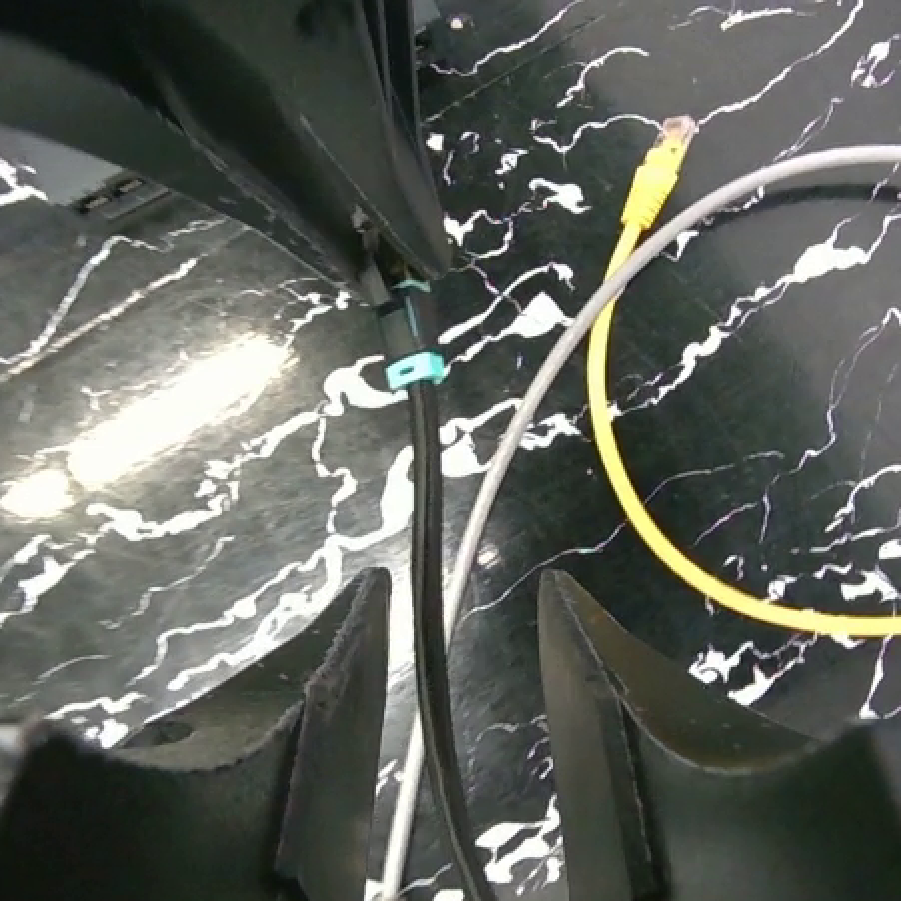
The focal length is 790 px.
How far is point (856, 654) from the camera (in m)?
0.282
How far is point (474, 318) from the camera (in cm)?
29.7
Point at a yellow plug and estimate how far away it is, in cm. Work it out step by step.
Position in the image: (656, 174)
Opposite edges: (631, 226), (686, 117)
Size in pixels = sqrt((686 - 631)**2 + (226 - 117)**2) = 122 px
Actual size ~ 4.7 cm
Distance = focal length * actual size / size in pixels = 790 * 4.7 / 122 = 30.4 cm
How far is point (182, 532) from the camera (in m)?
0.298
